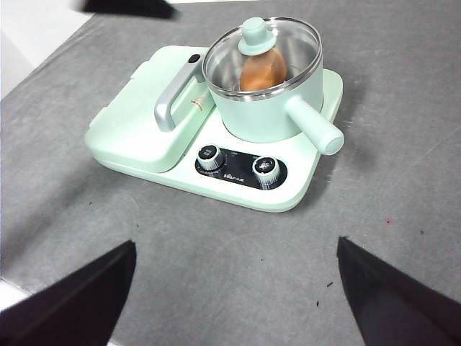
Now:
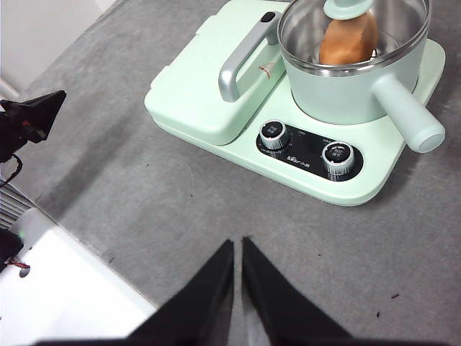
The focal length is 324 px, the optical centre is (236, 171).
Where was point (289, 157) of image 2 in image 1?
[225, 175]
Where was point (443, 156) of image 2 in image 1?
[353, 162]
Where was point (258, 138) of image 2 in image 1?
[197, 161]
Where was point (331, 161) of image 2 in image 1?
[261, 173]
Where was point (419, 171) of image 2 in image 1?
[336, 176]
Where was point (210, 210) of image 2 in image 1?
[157, 236]
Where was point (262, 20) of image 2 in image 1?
[189, 61]
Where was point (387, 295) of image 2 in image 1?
[323, 285]
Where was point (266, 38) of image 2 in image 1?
[194, 76]
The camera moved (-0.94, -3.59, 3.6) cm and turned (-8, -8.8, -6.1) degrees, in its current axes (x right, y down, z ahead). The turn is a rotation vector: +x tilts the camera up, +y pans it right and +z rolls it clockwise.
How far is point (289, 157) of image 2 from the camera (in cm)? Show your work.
Match in image 1: (225, 175)
Lens distortion: small
With the camera's turn undone = (225, 175) rotated by (8, 8.8, 6.1) degrees = (277, 131)
Shift in y = 131 − 157 = -26 px
Pixels from centre = 131 − 171 = -40 px
Depth = (focal length × move down − pixels from centre × move ahead) ÷ shift = (324 × (-3.59) − (-40) × 3.6) ÷ (-26) = (-1163.16 − (-144)) ÷ (-26) = -1019.16 ÷ (-26) = 39.2 cm
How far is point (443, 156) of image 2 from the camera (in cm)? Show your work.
Match in image 1: (353, 162)
Lens distortion: small
With the camera's turn undone = (353, 162) rotated by (8, 8.8, 6.1) degrees = (418, 130)
Shift in y = 130 − 156 = -26 px
Pixels from centre = 130 − 171 = -41 px
Depth = (focal length × move down − pixels from centre × move ahead) ÷ shift = (324 × (-3.59) − (-41) × 3.6) ÷ (-26) = (-1163.16 − (-147.6)) ÷ (-26) = -1015.56 ÷ (-26) = 39.1 cm
